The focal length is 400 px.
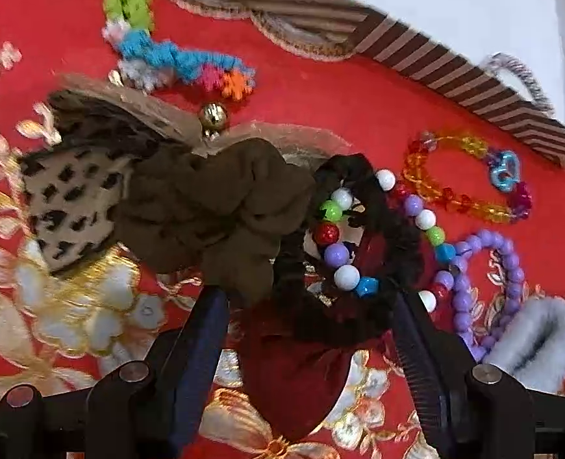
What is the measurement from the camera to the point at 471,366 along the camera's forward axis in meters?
0.08

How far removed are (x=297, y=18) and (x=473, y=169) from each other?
0.12 m

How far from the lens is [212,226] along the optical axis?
0.12 meters

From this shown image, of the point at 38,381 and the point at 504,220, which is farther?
the point at 504,220

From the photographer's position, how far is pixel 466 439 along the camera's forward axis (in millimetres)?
64

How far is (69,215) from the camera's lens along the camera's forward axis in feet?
0.45

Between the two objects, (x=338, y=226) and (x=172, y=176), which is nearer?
(x=172, y=176)

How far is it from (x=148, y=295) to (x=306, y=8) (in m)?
0.14

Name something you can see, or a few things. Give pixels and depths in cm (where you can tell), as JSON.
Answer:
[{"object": "green-and-blue spiky bracelet", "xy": [163, 44]}, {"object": "black scrunchie", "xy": [365, 304], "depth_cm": 14.3}, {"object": "brown scrunchie", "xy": [216, 206], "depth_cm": 11.4}]

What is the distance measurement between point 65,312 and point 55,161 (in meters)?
0.06

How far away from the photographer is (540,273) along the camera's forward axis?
20.8cm

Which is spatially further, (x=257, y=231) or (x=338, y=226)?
(x=338, y=226)

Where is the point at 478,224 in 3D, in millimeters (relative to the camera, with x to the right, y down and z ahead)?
(103, -1, 193)

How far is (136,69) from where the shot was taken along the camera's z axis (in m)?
0.14

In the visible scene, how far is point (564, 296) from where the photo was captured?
0.702 feet

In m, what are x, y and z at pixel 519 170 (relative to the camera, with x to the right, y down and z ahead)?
(0.142, -0.034, 0.208)

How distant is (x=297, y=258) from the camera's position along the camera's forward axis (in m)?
0.14

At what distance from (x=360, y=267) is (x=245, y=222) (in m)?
0.06
